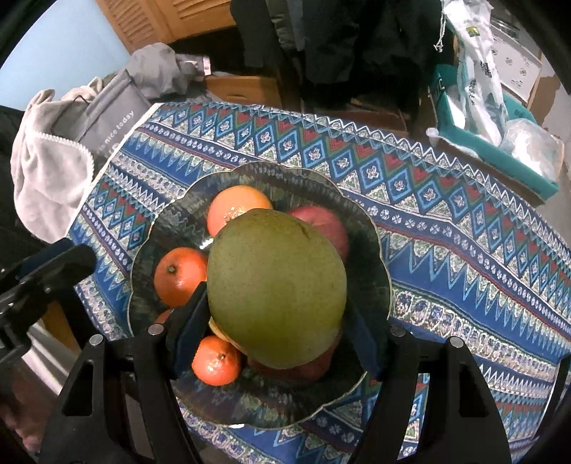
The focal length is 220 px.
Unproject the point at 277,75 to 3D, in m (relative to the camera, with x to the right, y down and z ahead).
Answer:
(0.004, -0.495, 0.572)

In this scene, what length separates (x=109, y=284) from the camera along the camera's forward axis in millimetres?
250

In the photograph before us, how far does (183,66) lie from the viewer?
54.1cm

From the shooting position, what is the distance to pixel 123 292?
9.51 inches

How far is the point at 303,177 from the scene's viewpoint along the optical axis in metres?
0.208

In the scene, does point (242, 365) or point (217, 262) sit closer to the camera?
point (217, 262)

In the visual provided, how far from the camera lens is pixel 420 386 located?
12.5cm

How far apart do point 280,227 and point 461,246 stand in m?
0.197

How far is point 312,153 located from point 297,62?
0.360 metres

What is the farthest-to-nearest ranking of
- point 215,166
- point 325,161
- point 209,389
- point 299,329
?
point 215,166 > point 325,161 > point 209,389 > point 299,329

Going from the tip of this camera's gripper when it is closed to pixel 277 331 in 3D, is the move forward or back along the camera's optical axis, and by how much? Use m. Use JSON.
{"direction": "back", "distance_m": 0.048}

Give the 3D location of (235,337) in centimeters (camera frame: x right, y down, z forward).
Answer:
(-1.8, 4.7, 8.8)

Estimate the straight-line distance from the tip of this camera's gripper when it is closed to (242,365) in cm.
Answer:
11.4

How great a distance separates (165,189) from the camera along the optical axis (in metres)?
0.302

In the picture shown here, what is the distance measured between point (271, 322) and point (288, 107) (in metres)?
0.788

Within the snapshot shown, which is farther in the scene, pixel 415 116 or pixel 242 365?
pixel 415 116

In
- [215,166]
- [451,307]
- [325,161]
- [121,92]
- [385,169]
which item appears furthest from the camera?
[121,92]

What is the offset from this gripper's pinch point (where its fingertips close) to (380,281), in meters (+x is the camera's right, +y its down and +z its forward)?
(0.075, 0.001, 0.017)

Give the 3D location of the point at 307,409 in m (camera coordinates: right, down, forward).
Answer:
(0.023, 0.129, 0.120)

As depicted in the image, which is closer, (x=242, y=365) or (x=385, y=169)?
(x=242, y=365)

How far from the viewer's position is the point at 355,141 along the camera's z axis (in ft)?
0.781

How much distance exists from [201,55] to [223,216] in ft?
2.879

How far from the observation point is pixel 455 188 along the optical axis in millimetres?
178

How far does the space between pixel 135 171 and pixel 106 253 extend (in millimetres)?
152

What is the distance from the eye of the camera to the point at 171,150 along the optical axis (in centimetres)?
32.4

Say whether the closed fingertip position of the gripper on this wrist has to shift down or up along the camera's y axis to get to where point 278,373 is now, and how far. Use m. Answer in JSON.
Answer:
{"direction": "down", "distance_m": 0.062}

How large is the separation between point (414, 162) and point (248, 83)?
0.660 meters
